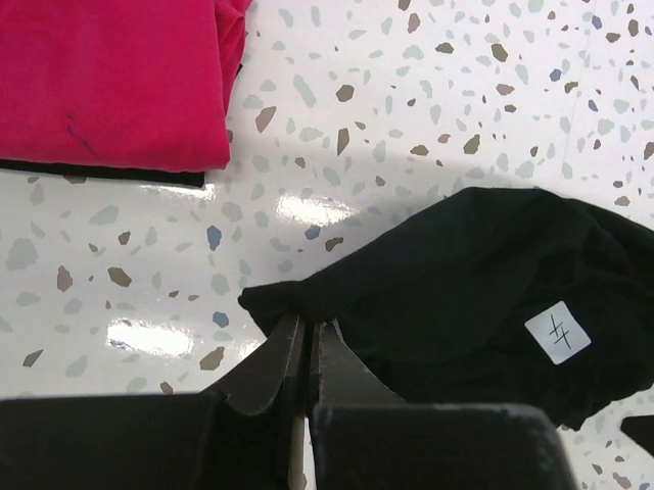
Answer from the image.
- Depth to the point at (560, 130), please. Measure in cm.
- The point at (560, 130) sits about 42.7 cm away.
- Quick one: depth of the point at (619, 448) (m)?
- 0.455 m.
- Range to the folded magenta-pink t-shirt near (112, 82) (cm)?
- The folded magenta-pink t-shirt near (112, 82) sits about 27.4 cm away.
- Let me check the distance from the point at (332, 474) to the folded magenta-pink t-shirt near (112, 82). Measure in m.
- ~0.317 m
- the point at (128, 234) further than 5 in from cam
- yes
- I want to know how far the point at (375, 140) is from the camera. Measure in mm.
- Maybe 382 mm.
